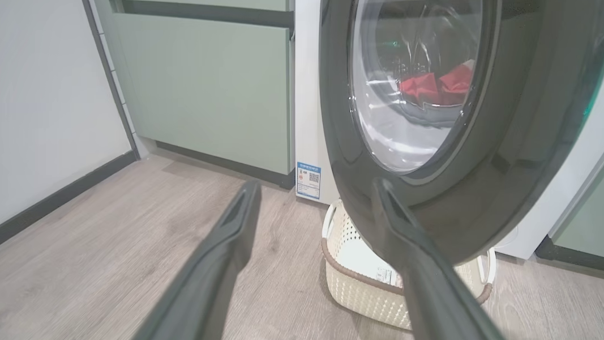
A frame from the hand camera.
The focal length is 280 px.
The segment joining the blue-white sticker at (309, 175) and pixel (274, 263) has a length of two hundred fifty-one millimetres.
Seen from the camera, of pixel (119, 305) and pixel (151, 47) the further one is pixel (151, 47).
Of pixel (101, 196) and the blue-white sticker at (309, 175), the one in front from the camera's view is the blue-white sticker at (309, 175).
Pixel (274, 263) lies at roughly six hundred ninety-three millimetres from the camera.
Relative to the camera, pixel (129, 143) sits at a depth of one thousand fifty millimetres.
By my estimate, pixel (222, 46) is six hundred ninety-five millimetres from the camera.
